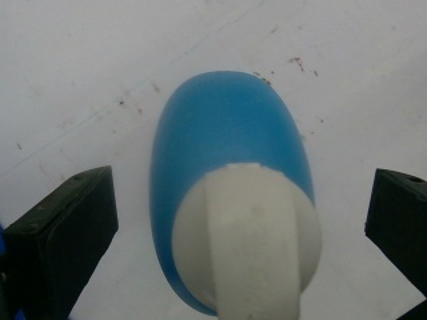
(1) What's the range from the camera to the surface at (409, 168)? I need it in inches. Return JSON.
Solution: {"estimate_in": 10.1}
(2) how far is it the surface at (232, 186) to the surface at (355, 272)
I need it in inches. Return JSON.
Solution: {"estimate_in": 9.8}
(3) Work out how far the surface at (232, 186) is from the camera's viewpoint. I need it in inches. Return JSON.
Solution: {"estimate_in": 2.5}
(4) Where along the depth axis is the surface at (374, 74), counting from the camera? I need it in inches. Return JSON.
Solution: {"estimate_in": 10.0}
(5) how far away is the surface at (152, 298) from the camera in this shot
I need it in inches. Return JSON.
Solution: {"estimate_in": 9.8}
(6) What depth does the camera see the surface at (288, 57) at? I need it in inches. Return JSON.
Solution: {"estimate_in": 9.8}
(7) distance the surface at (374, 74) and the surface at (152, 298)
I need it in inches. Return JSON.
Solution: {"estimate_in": 10.8}
